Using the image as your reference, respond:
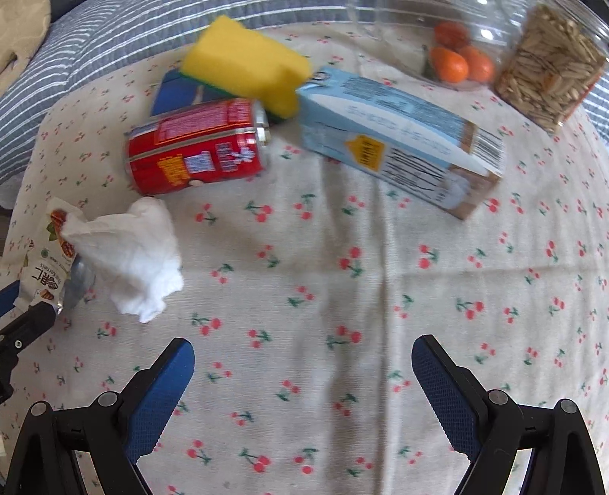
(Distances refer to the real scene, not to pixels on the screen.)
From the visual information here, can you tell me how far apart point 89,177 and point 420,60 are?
340 mm

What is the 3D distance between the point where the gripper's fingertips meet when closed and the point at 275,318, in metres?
0.030

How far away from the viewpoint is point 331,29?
21.4cm

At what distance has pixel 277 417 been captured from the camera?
0.133 meters

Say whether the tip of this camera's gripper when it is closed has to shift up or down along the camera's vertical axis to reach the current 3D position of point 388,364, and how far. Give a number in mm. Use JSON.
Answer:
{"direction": "down", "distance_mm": 26}

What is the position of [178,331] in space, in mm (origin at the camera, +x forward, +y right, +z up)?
(152, -81, -49)

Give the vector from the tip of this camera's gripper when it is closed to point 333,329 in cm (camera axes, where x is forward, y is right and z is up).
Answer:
(1.8, 1.5, -0.6)

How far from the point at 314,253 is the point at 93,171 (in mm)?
249

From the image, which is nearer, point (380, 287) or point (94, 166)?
point (380, 287)

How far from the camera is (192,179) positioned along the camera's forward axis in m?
0.150

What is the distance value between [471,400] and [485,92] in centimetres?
26.0

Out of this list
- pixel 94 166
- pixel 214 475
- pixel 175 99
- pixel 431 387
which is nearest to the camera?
pixel 431 387

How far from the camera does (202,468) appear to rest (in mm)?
120

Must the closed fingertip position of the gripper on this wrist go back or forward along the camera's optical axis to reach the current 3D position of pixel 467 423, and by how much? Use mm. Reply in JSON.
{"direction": "back", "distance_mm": 73}

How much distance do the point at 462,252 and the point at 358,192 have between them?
77 millimetres

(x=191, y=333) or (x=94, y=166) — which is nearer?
(x=191, y=333)

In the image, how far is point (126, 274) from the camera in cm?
12.3

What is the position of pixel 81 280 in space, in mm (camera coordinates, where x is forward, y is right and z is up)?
(165, -187, -22)

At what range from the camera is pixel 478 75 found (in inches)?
6.48

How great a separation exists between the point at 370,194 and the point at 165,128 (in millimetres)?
131

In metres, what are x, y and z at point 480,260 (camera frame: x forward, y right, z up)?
(0.144, 0.112, -0.004)

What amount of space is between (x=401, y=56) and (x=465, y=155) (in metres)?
0.148

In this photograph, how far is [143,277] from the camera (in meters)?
0.130

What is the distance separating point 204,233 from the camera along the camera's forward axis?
170 millimetres

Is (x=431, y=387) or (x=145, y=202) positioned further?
(x=145, y=202)

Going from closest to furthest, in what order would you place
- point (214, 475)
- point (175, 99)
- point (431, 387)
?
point (431, 387), point (214, 475), point (175, 99)

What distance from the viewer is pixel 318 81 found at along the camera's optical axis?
0.125m
